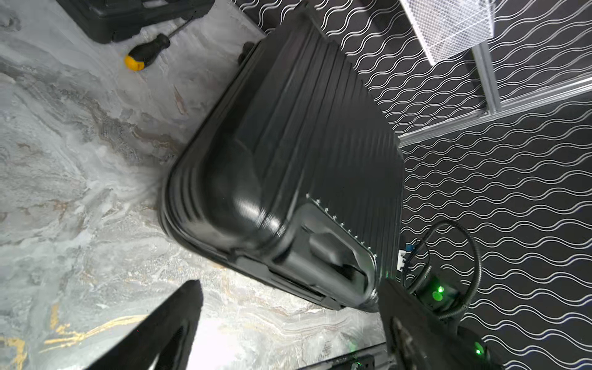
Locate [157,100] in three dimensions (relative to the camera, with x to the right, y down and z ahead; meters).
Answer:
(-0.222, -0.119, 0.338)

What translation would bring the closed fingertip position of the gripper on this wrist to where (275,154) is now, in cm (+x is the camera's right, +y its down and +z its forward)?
(-1.7, -7.1, 9.5)

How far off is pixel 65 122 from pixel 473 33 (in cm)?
63.8

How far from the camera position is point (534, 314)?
0.533 metres

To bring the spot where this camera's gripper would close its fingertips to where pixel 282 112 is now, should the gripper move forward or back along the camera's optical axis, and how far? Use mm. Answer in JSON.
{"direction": "forward", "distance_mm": 113}

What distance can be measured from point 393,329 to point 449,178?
839 mm

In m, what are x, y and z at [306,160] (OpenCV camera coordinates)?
(0.014, -0.018, 0.216)

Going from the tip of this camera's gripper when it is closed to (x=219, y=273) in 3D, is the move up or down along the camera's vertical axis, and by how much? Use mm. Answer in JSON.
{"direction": "down", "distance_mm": 101}

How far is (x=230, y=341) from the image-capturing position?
0.347 meters

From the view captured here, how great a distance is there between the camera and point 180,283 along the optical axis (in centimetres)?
31.4

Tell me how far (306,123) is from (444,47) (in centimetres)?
35.9

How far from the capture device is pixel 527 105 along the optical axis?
0.613 meters

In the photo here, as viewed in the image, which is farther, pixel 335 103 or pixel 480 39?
pixel 480 39

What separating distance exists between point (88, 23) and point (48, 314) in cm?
33.0

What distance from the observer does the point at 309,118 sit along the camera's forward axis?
235mm

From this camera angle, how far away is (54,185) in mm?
245

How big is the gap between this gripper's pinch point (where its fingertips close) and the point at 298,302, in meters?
0.418

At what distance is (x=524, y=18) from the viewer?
0.446 meters

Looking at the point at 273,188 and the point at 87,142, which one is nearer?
the point at 273,188

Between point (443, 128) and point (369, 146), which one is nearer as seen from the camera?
point (369, 146)

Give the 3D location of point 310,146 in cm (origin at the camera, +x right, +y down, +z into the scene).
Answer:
(1.9, -3.2, 22.5)

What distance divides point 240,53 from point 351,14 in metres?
0.291

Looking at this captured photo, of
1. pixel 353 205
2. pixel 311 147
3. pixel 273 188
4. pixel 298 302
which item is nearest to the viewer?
pixel 273 188

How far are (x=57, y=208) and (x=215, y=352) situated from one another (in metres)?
0.287

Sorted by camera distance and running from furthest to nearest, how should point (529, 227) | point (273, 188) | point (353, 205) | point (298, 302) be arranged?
point (529, 227) > point (298, 302) > point (353, 205) > point (273, 188)

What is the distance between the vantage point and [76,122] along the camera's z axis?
268mm

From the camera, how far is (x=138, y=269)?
28.3cm
